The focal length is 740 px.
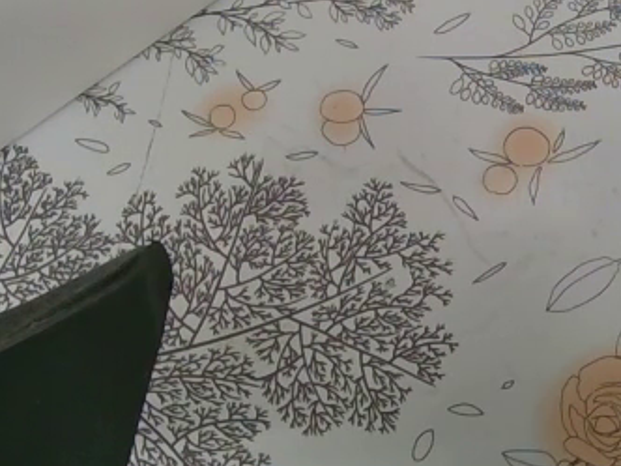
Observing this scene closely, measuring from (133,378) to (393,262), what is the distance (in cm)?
6.6

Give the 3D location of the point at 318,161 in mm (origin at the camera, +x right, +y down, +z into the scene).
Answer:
(2, -18, 183)

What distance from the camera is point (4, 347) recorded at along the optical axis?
0.100m

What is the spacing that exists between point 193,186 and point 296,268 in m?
0.033

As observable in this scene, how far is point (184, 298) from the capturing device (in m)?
0.181

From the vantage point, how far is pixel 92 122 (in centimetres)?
19.3

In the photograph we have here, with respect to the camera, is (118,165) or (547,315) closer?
(547,315)

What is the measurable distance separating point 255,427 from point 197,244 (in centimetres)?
4.5

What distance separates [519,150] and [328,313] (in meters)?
0.061

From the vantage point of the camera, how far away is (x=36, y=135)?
194 mm

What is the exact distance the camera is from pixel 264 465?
0.171m

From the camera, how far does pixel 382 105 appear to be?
0.184 metres

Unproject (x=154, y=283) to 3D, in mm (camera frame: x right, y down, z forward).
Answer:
(-30, 9, 148)

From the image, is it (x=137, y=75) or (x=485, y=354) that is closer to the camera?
(x=485, y=354)

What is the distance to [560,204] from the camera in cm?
17.4

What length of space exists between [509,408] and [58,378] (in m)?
0.100

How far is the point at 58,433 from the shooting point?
112mm

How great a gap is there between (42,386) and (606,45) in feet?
0.496

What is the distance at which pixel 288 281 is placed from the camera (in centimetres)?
17.8

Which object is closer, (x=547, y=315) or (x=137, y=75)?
(x=547, y=315)

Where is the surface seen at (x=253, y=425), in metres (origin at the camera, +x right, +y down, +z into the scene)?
(-0.012, 0.043, 0.173)
